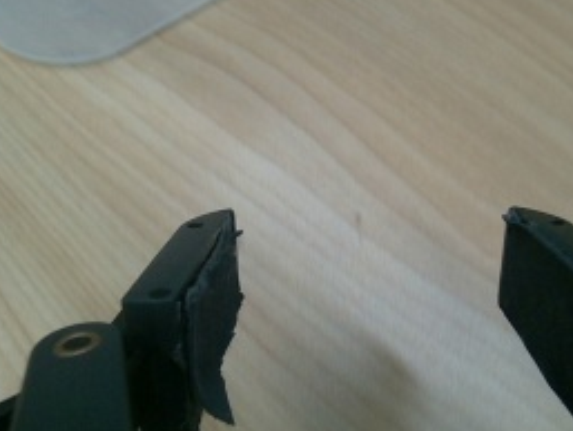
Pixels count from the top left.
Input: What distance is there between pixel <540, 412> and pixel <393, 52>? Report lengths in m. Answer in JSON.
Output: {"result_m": 0.135}
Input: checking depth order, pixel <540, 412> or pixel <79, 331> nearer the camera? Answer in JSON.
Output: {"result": "pixel <79, 331>"}
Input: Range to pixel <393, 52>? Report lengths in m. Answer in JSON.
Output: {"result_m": 0.186}
